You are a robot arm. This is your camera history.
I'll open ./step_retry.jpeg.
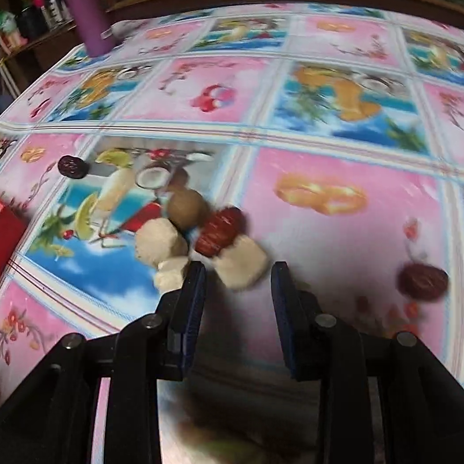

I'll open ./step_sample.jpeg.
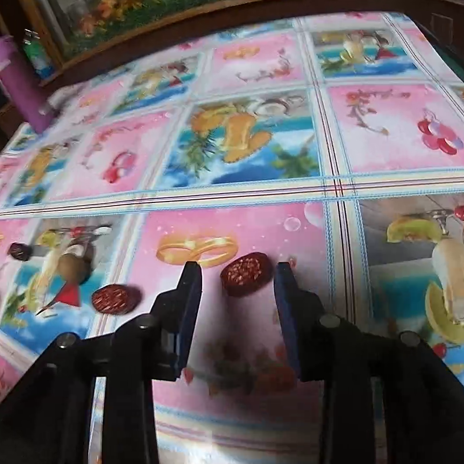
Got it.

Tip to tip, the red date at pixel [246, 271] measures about 3.1 cm.
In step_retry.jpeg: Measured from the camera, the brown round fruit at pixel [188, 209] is 13.9 cm away.
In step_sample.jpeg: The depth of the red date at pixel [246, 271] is 14.0 cm.
